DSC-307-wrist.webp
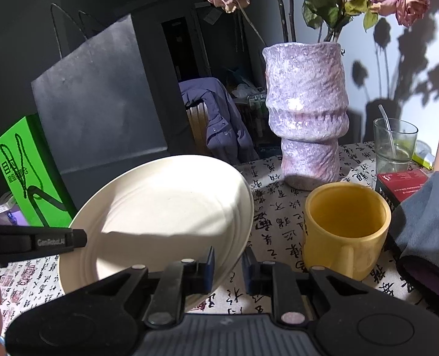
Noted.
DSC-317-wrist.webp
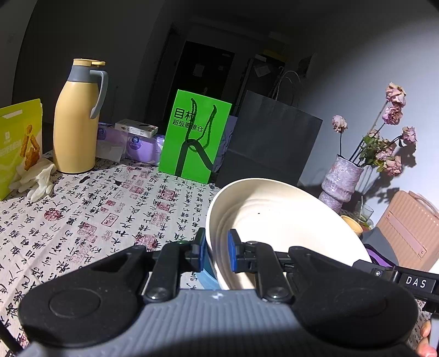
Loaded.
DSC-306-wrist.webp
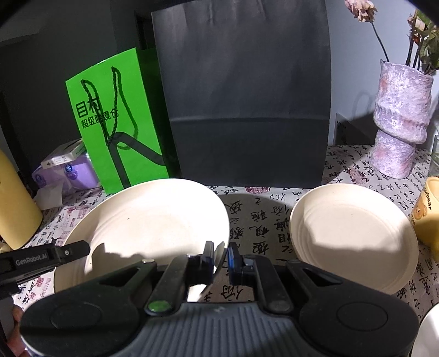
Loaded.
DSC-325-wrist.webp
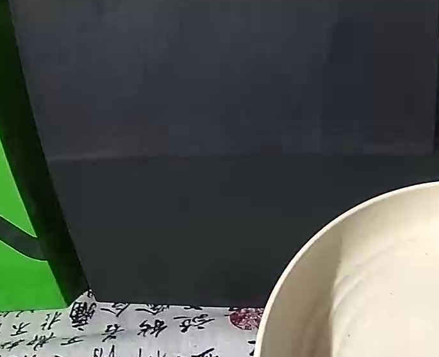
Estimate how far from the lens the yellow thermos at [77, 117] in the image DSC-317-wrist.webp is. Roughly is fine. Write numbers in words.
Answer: Forty-three centimetres.
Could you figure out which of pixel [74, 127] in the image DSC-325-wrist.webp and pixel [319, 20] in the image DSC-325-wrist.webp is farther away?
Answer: Pixel [74, 127] in the image DSC-325-wrist.webp.
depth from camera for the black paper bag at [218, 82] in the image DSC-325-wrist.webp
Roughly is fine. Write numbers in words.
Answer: Twenty-eight centimetres.
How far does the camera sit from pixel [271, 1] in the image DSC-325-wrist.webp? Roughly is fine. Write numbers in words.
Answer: Twenty-five centimetres.
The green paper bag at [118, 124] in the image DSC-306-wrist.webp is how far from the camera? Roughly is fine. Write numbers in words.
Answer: Thirty-three centimetres.
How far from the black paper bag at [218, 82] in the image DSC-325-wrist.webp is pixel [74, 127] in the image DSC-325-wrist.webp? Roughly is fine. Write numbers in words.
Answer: Eleven centimetres.
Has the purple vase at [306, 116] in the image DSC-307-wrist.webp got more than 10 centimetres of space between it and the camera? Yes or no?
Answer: Yes.
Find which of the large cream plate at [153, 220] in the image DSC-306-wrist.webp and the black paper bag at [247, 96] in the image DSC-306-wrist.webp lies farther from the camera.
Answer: The black paper bag.
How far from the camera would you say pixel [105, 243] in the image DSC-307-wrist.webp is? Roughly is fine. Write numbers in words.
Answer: Twenty centimetres.
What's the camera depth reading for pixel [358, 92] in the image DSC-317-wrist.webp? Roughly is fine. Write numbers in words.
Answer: One hundred fourteen centimetres.
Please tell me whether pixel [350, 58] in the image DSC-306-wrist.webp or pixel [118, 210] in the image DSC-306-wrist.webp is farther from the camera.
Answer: Pixel [350, 58] in the image DSC-306-wrist.webp.
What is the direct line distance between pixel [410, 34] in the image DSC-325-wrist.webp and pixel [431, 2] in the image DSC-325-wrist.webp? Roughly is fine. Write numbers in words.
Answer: Two centimetres.
